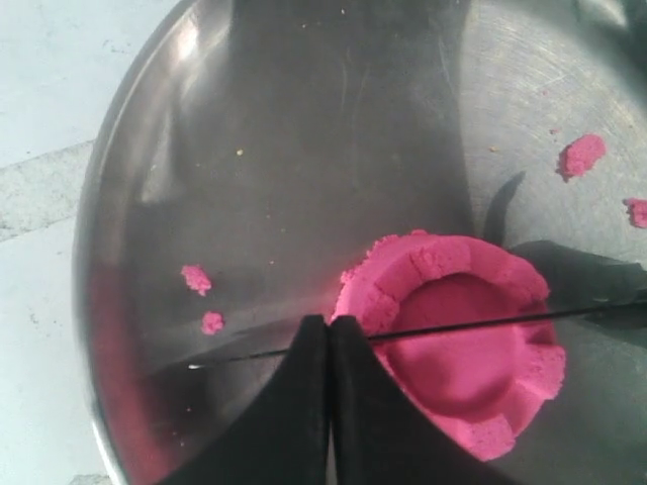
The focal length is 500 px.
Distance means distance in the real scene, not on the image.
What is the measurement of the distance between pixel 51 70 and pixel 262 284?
9.4 centimetres

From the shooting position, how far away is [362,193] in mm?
174

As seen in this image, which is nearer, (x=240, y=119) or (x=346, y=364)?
(x=346, y=364)

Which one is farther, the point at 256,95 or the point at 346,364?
the point at 256,95

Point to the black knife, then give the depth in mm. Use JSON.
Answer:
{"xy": [454, 328], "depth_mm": 147}

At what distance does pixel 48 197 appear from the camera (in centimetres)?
15.0

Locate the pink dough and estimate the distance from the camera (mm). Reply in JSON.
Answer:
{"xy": [454, 378], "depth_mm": 145}

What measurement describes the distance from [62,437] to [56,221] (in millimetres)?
61

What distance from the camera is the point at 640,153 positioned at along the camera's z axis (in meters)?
0.207

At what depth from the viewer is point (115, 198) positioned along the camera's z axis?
14.5 centimetres

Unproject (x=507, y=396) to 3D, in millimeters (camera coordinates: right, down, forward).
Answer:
(54, 51, 146)

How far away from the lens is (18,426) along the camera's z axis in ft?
0.456

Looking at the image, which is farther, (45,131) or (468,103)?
(468,103)

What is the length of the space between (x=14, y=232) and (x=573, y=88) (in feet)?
0.681

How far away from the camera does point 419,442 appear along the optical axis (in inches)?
2.69

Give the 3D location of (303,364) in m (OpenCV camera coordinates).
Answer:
(-0.003, 0.026, 0.091)

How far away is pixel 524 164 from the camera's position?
0.192m

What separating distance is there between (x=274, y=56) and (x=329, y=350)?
113 mm

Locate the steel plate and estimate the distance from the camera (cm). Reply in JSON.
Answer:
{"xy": [254, 152], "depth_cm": 16.6}

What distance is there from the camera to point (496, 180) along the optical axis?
0.188 metres
